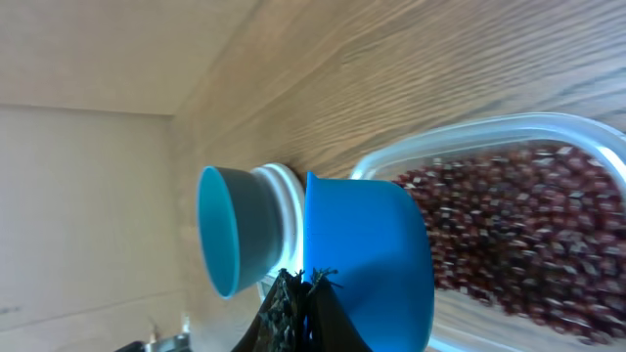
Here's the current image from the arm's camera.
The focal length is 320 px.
Query: Which of the point at (45, 101) and the point at (146, 278) is at the greater distance from the camera?
Result: It would be the point at (146, 278).
Query: I want to know how far the point at (230, 301) is from the camera. (Unit: cm)
Result: About 68.3 cm from the camera.
Query: For this image, determine the depth of the point at (458, 22). (Unit: cm)
Result: Somewhere near 22.9 cm.
Query: which is nearer, the point at (594, 203) or the point at (530, 335)
Result: It's the point at (594, 203).
Query: What is the depth value of the point at (335, 315) (cm)?
Result: The depth is 6.7 cm.
